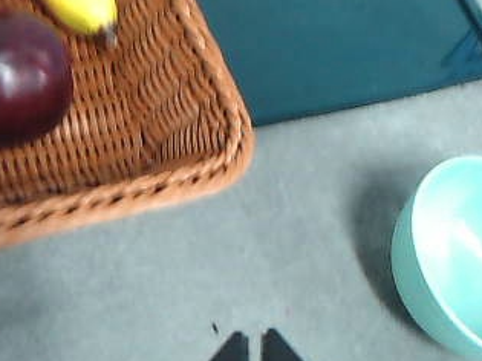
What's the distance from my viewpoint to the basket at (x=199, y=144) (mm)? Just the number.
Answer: 345
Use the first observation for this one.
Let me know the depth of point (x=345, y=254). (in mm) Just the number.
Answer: 407
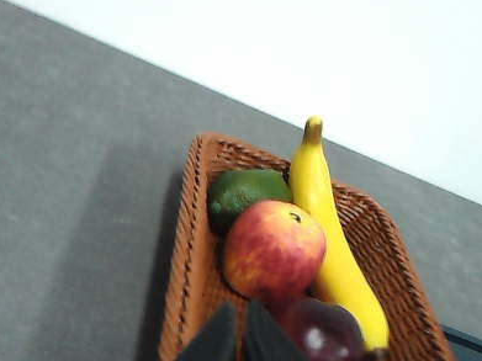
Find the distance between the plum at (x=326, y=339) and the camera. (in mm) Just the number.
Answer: 310
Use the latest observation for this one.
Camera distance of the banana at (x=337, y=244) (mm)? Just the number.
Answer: 431
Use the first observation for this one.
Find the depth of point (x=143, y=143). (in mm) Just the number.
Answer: 382
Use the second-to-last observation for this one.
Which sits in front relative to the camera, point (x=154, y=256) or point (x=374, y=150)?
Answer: point (x=154, y=256)
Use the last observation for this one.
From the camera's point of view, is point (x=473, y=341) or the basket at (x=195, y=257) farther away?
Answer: point (x=473, y=341)
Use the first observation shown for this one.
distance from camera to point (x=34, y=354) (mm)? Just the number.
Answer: 318
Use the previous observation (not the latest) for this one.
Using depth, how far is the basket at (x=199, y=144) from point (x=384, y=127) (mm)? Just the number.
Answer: 168
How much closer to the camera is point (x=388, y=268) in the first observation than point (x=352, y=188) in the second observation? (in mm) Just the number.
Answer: 97
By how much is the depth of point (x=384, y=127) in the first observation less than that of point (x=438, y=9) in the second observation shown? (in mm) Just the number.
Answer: 247
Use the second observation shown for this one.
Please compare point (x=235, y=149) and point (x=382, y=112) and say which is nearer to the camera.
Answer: point (x=235, y=149)
